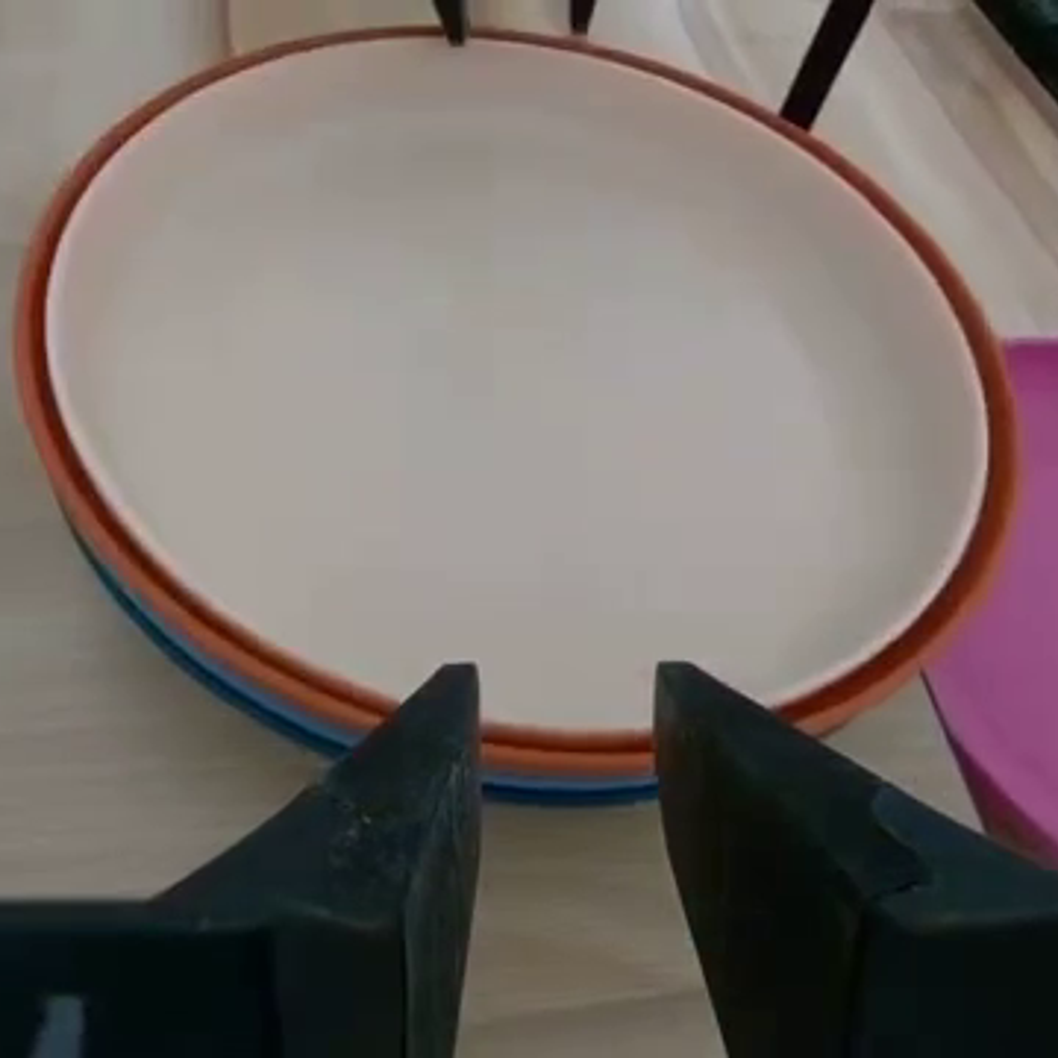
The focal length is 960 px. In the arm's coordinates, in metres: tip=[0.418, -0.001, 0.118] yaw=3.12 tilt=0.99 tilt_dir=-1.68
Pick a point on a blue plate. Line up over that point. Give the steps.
Blue plate: at (192, 662)
Spot straight below the gripper: (522, 817)
Offset right in the picture ≈ -0.054 m
Offset up in the picture ≈ 0.026 m
Picture right, in the arm's axes = (cos(yaw), sin(yaw)) = (cos(3.12), sin(3.12)) = (-1.000, 0.022)
Picture up, in the arm's axes = (-sin(yaw), cos(yaw)) = (-0.022, -1.000)
Move = offset right × picture right + offset up × picture up = -0.054 × (-1.000, 0.022) + 0.026 × (-0.022, -1.000) = (0.053, -0.027) m
Target = tip + move = (0.418, -0.001) + (0.053, -0.027) = (0.471, -0.028) m
Length of the move = √(0.053² + (-0.027)²) = 0.059 m
Lined up to begin with (within 0.02 m)? 0.059 ≥ 0.02, so no
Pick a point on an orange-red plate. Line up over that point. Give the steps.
Orange-red plate: at (77, 506)
Spot straight below the gripper: (522, 817)
Offset right in the picture ≈ -0.074 m
Offset up in the picture ≈ 0.044 m
Picture right, in the arm's axes = (cos(yaw), sin(yaw)) = (cos(3.12), sin(3.12)) = (-1.000, 0.022)
Picture up, in the arm's axes = (-sin(yaw), cos(yaw)) = (-0.022, -1.000)
Move = offset right × picture right + offset up × picture up = -0.074 × (-1.000, 0.022) + 0.044 × (-0.022, -1.000) = (0.073, -0.046) m
Target = tip + move = (0.418, -0.001) + (0.073, -0.046) = (0.491, -0.047) m
Length of the move = √(0.073² + (-0.046)²) = 0.086 m
Lined up to begin with (within 0.02 m)? 0.086 ≥ 0.02, so no
